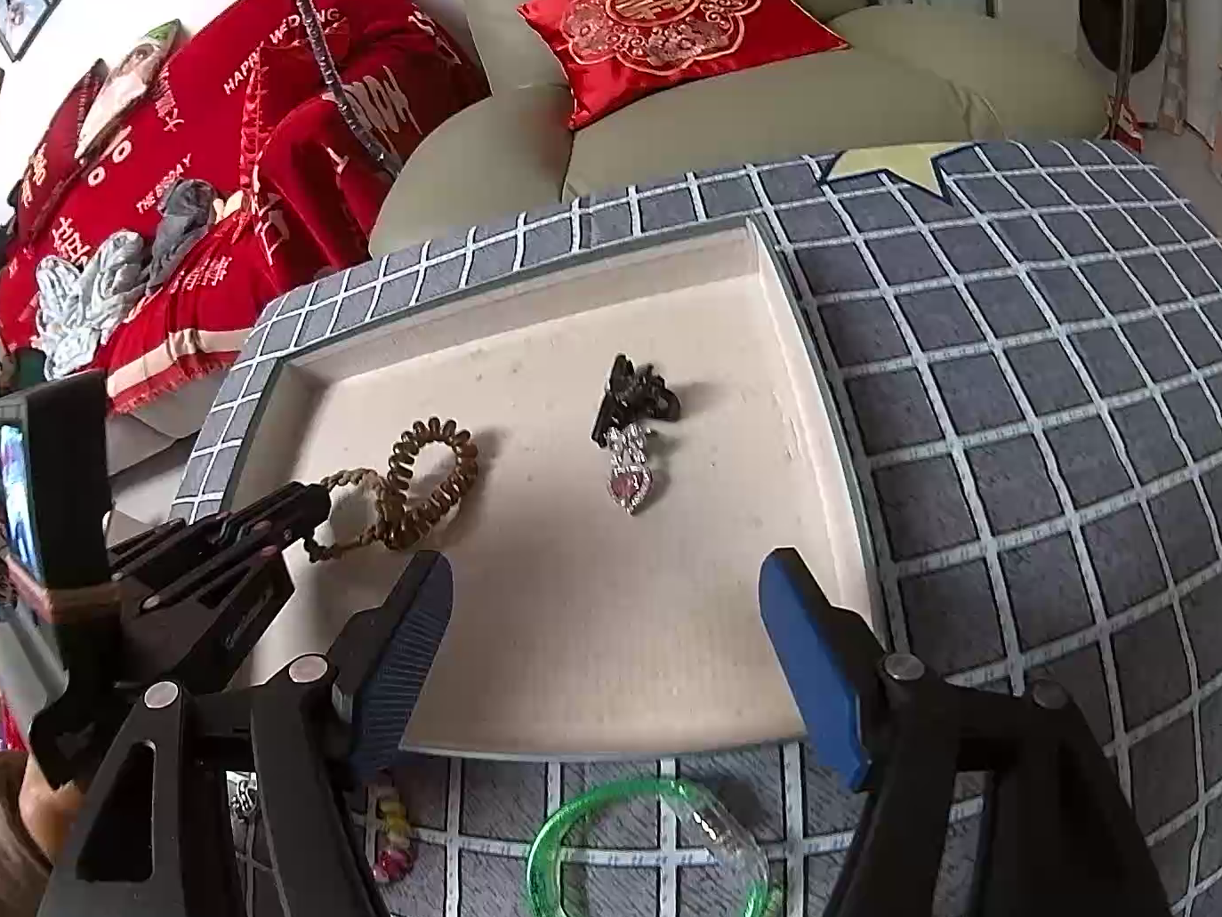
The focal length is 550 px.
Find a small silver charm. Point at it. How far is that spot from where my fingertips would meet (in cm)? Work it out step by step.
Where the fingertips would meet: at (607, 570), depth ~ 12.9 cm
Small silver charm: at (630, 480), depth ~ 20.1 cm
Forward = object depth - fingertip depth = 20.1 - 12.9 = 7.2 cm
Right of the fingertips ~ 0.9 cm
Down from the fingertips ~ -1.4 cm
Distance = sqrt(forward**2 + right**2 + down**2) = sqrt(7.2**2 + 0.9**2 + (-1.4)**2) = 7.4 cm
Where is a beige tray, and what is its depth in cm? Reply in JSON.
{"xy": [600, 633], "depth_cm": 17.9}
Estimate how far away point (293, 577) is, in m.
0.235
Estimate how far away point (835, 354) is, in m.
0.217
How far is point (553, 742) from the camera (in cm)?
16.2
